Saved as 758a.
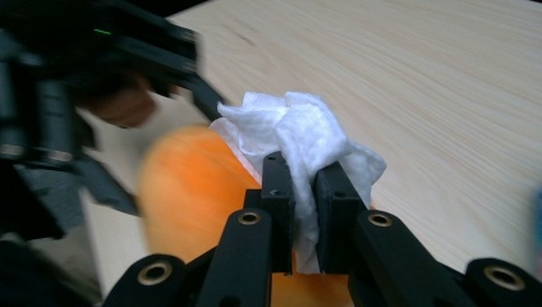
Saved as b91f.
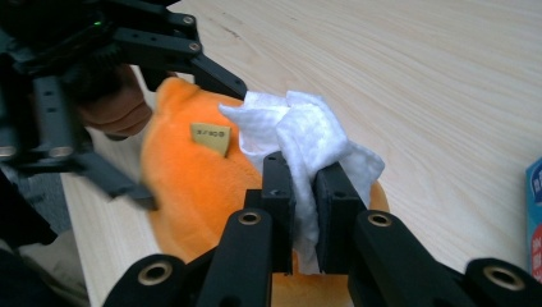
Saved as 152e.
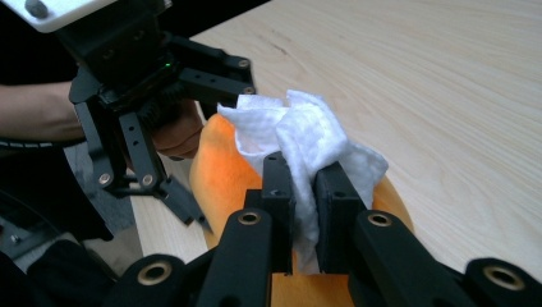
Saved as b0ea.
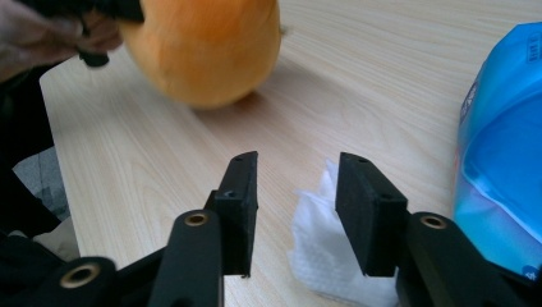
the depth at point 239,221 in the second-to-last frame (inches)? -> 2.6
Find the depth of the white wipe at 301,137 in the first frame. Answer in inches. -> 3.8
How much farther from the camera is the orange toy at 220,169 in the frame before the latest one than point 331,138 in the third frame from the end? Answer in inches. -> 0.9
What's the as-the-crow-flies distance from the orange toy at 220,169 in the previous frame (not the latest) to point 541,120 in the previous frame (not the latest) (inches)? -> 11.3
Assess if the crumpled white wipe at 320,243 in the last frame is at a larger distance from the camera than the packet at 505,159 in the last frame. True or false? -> True
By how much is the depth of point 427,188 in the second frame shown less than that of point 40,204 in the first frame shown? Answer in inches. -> 8.6
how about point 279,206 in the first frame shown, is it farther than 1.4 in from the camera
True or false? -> True
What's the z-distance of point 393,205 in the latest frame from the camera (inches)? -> 2.8
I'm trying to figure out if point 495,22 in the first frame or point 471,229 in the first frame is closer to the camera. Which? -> point 471,229 in the first frame
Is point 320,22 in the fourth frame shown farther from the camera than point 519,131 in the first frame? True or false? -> True
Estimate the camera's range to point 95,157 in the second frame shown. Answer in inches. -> 5.1
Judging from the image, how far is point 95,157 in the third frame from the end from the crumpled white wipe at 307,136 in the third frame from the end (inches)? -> 4.0
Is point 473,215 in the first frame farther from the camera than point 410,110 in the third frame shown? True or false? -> False
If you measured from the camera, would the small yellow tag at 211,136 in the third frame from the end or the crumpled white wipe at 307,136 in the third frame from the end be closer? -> crumpled white wipe
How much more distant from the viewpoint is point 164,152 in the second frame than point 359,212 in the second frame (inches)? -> 1.9
